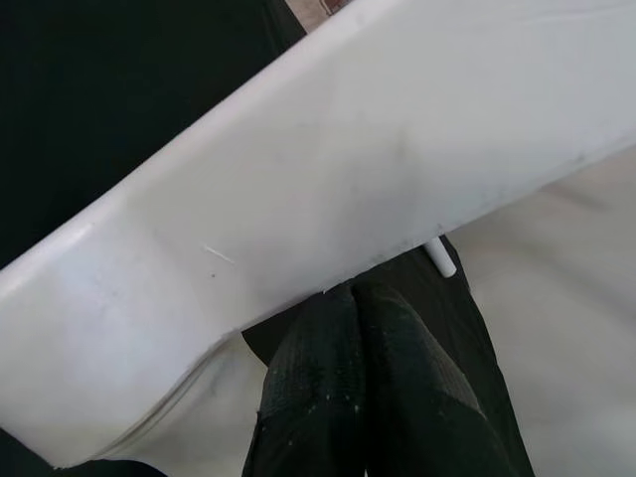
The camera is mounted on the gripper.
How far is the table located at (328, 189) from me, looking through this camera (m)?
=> about 0.078 m
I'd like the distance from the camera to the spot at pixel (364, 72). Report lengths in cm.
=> about 7.1 cm
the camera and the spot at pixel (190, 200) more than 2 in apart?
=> yep
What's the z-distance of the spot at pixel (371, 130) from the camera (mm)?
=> about 74 mm
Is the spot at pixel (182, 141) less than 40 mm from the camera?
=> nope
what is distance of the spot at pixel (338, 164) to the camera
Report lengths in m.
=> about 0.076 m
